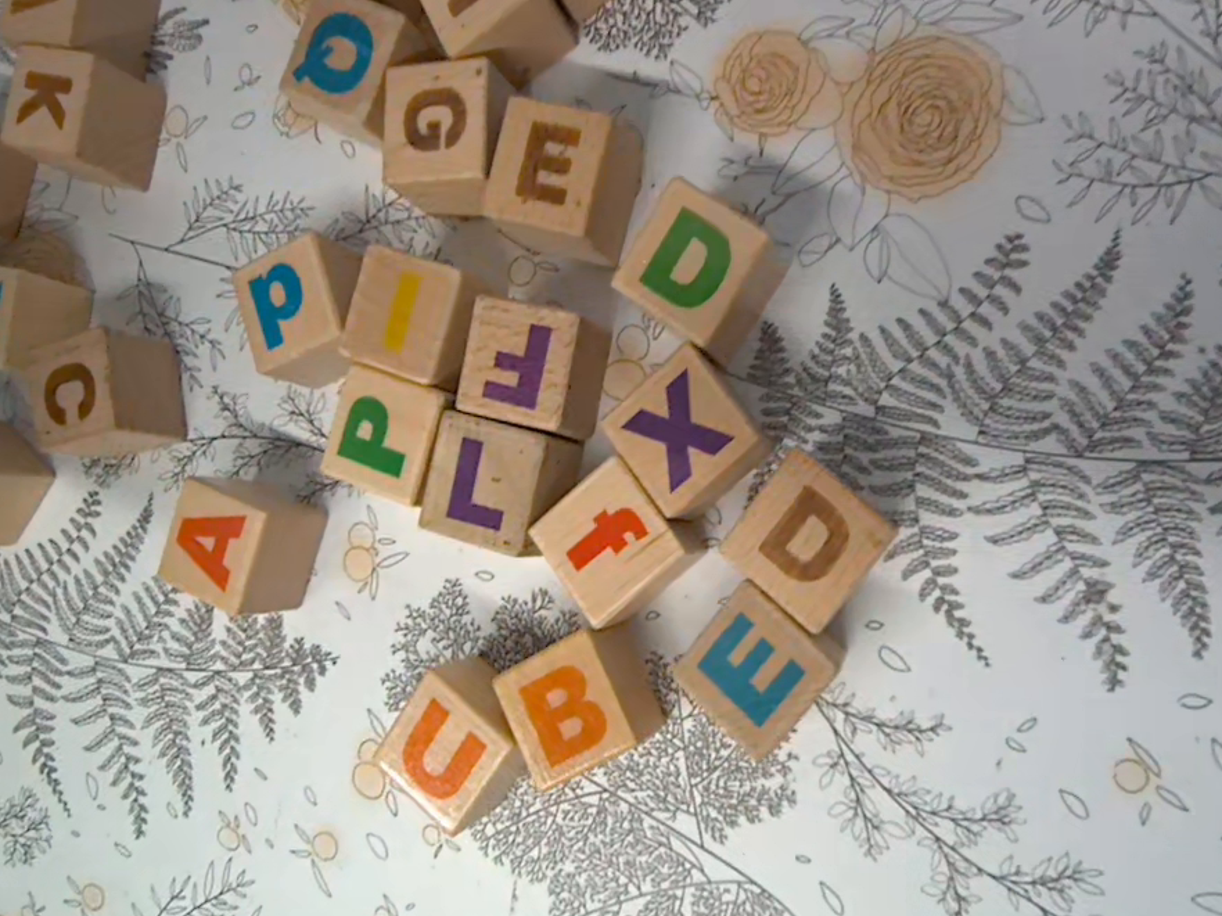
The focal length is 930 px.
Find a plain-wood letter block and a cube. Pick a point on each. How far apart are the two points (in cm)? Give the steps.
Plain-wood letter block: pixel (804, 542), depth ≈ 21.3 cm
Cube: pixel (582, 703), depth ≈ 22.7 cm
Difference in the image plane ≈ 6.3 cm
Depth difference = 22.7 − 21.3 = 1.4 cm
Total distance = √(difference in the image plane² + depth difference²) = √(6.3² + 1.4²) = 6.5 cm
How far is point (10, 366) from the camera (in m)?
0.286
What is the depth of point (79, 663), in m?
0.308
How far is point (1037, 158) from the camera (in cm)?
23.0
